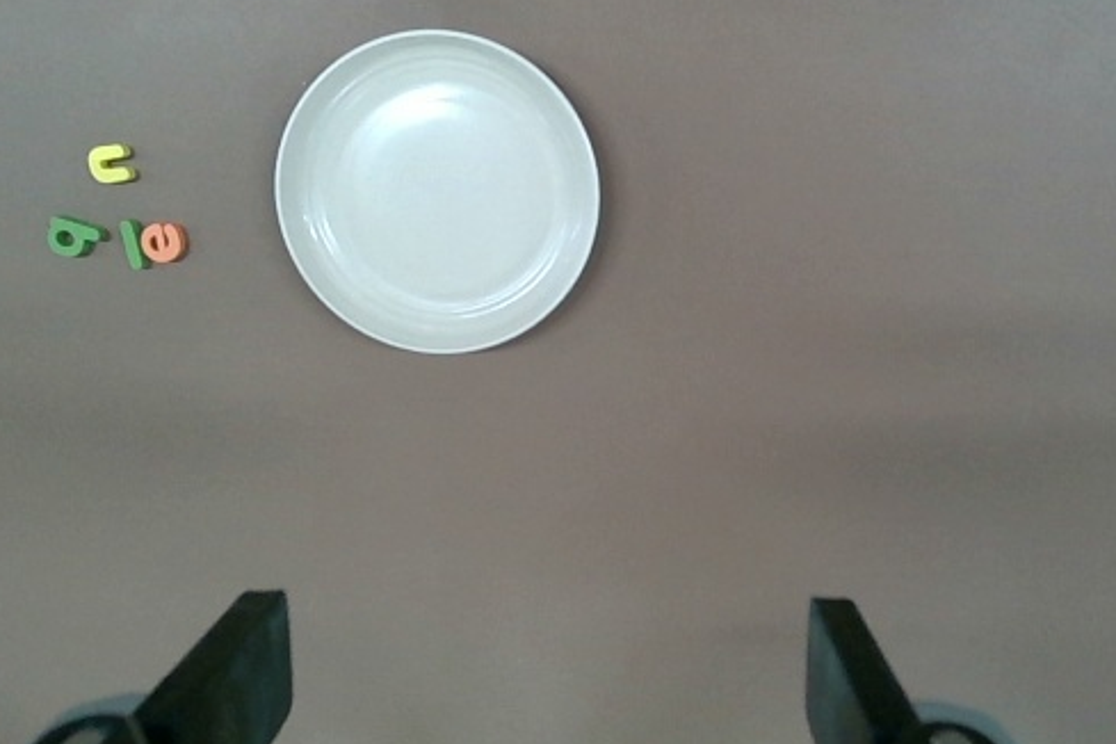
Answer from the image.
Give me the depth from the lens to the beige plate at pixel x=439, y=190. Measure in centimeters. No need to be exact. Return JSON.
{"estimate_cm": 56}
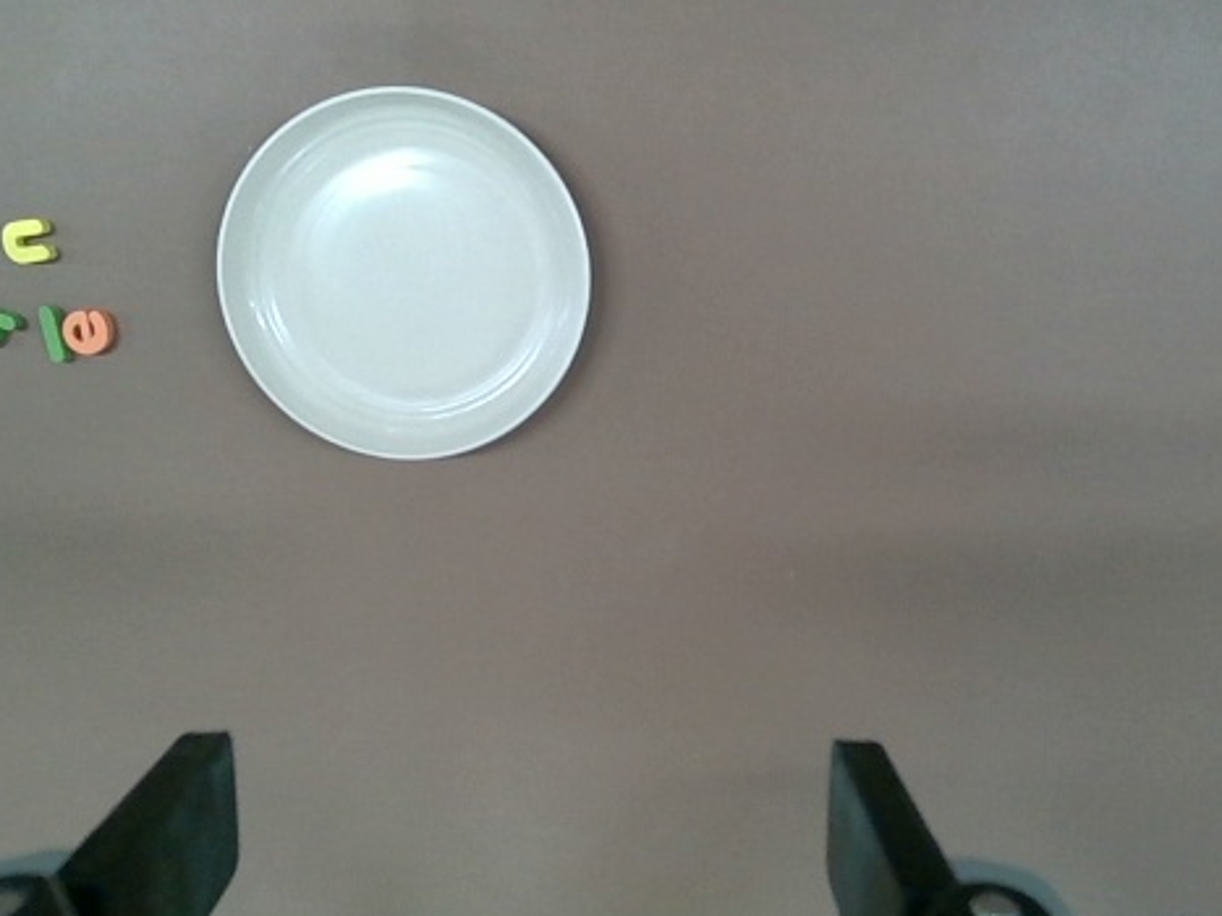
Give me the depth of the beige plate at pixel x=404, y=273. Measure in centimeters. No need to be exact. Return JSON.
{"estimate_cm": 56}
